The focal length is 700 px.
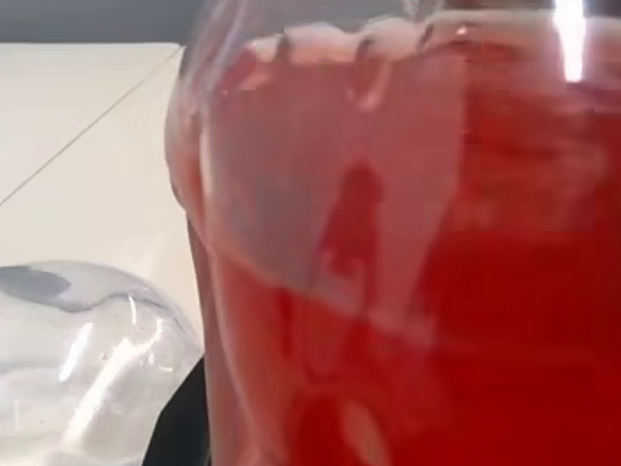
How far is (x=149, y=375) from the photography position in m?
0.238

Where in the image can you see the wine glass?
(0, 376)

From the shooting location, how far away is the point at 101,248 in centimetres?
33.7

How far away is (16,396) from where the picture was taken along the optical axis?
0.788 ft

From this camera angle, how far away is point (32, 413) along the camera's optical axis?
0.238 metres

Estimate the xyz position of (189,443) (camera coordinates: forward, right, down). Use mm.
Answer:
(68, -11, 20)

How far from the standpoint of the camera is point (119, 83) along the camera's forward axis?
52.7 centimetres

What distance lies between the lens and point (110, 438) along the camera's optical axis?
23.1 centimetres

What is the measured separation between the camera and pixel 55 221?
36.4 centimetres

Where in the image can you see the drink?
(508, 360)

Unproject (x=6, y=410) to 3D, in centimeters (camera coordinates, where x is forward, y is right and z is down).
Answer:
(23.9, -10.0, 5.8)

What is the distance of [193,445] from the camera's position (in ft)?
0.222
